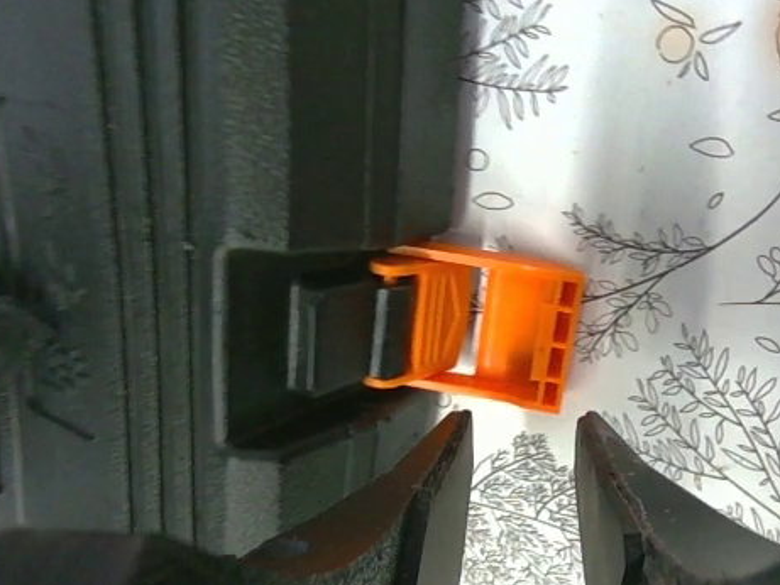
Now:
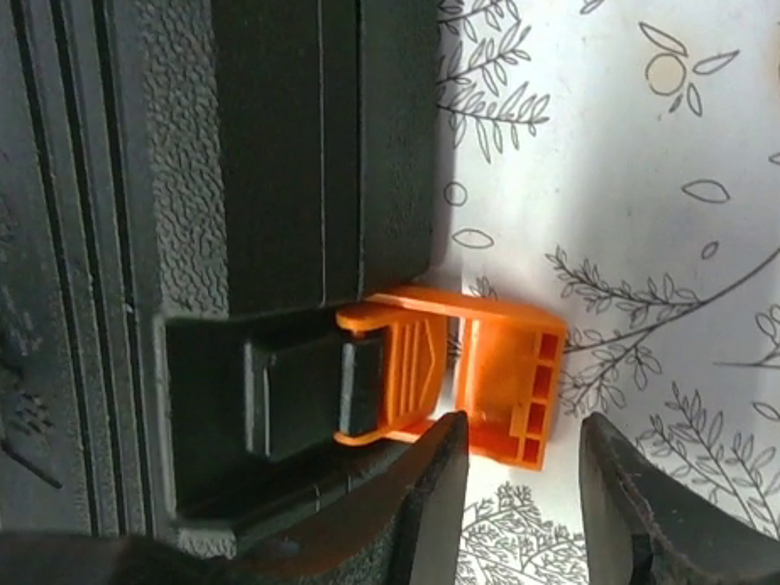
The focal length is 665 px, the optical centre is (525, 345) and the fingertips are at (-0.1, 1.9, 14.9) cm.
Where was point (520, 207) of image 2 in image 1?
[539, 169]
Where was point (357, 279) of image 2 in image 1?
[394, 226]
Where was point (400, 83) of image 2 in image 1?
[432, 51]
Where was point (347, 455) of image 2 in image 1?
[376, 399]
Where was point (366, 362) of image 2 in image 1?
[397, 308]
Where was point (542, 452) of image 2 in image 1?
[560, 396]
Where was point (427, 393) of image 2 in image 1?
[450, 343]
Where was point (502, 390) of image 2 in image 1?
[523, 338]
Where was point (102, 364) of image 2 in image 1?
[153, 305]
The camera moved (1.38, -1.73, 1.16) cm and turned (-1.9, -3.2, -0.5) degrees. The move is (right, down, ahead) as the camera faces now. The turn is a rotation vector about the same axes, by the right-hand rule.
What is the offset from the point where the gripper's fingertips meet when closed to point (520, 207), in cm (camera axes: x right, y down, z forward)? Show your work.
Match in image 1: (539, 169)
Lens distortion: small
Without the rotation = (539, 169) rotated by (1.9, 3.2, 0.5) degrees = (578, 145)
Parallax in y = 145 - 207 = -62 px
Pixels from centre = 145 - 345 = -200 px
Depth = (focal length * move down - pixels from centre * move ahead) / parallax = (665 * (-1.73) - (-200) * 1.16) / (-62) = (-1150.45 - (-232)) / (-62) = -918.45 / (-62) = 14.8 cm
Right of the camera = (x - centre x) * depth / focal length = (520 - 525) * 14.8 / 665 = -0.1 cm
Down from the camera = (y - centre y) * depth / focal length = (207 - 345) * 14.8 / 665 = -3.1 cm
From the fingertips = (right, down, depth) - fingertips = (-0.1, -3.1, 14.8) - (-0.1, 1.9, 14.9) = (0.0, -5.0, -0.1) cm
Between the fingers? no
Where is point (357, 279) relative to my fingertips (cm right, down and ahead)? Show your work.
Match in image 1: (394, 226)
Lens distortion: small
Without the rotation = (394, 226) rotated by (1.9, 3.2, 0.5) degrees = (433, 203)
Parallax in x = 433 - 357 = 76 px
Pixels from centre = 433 - 525 = -92 px
Depth = (focal length * move right - pixels from centre * move ahead) / parallax = (665 * 1.38 - (-92) * 1.16) / 76 = (917.7 - (-106.72)) / 76 = 1024.42 / 76 = 13.5 cm
Right of the camera = (x - centre x) * depth / focal length = (357 - 525) * 13.5 / 665 = -3.4 cm
Down from the camera = (y - centre y) * depth / focal length = (279 - 345) * 13.5 / 665 = -1.3 cm
From the fingertips = (right, down, depth) - fingertips = (-3.4, -1.3, 13.5) - (-0.1, 1.9, 14.9) = (-3.3, -3.2, -1.4) cm
Between the fingers? no
